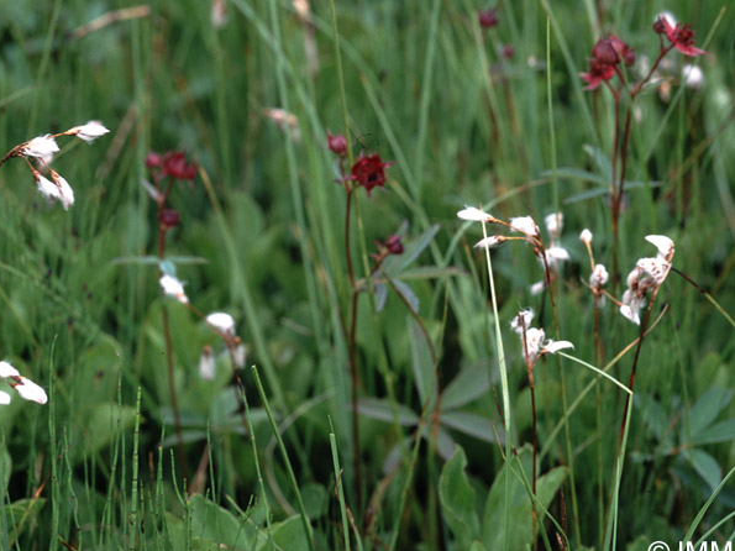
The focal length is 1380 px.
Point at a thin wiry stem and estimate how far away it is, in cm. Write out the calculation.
Location: (169, 340)
Edge pixels: (157, 177), (184, 478)
Size in the image = √((184 - 157)² + (478 - 177)²) = 302 px
Actual size ≈ 15.5 cm
Distance = focal length × actual size / size in the image = 1380 × 15.5 / 302 = 70.8 cm
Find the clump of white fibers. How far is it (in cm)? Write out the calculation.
Location: (646, 277)
Edge pixels: (626, 318), (668, 237)
Size in the image = √((668 - 626)² + (318 - 237)²) = 91 px
Actual size ≈ 3.9 cm
Distance = focal length × actual size / size in the image = 1380 × 3.9 / 91 = 59.1 cm
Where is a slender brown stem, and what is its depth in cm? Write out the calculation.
Location: (352, 349)
Edge pixels: (345, 183), (360, 504)
Size in the image = √((360 - 345)² + (504 - 183)²) = 321 px
Actual size ≈ 16.3 cm
Distance = focal length × actual size / size in the image = 1380 × 16.3 / 321 = 70.1 cm
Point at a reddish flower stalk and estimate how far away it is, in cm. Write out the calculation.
Location: (365, 179)
Edge pixels: (339, 135), (361, 505)
Size in the image = √((361 - 339)² + (505 - 135)²) = 371 px
Actual size ≈ 17.2 cm
Distance = focal length × actual size / size in the image = 1380 × 17.2 / 371 = 64.0 cm
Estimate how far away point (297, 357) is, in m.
0.82
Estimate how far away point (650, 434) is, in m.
0.71
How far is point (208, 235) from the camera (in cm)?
91.9
